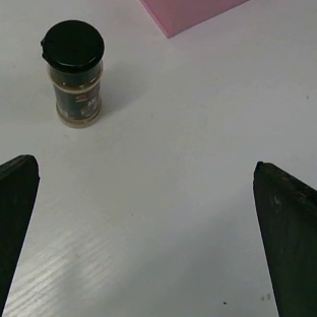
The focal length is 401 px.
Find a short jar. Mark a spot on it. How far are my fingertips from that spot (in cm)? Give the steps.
Where the fingertips would meet: pixel (143, 167), depth ≈ 14.9 cm
Short jar: pixel (74, 78), depth ≈ 27.0 cm
Ahead = object depth − fingertip depth = 27.0 − 14.9 = 12.1 cm
Right of the fingertips ≈ -5.1 cm
Down from the fingertips ≈ -4.6 cm
Straight-line distance = √(ahead² + right² + down²) = √(12.1² + (-5.1)² + (-4.6)²) = 13.9 cm
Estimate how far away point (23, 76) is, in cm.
36.1
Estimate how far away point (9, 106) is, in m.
0.348
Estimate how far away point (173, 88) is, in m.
0.378
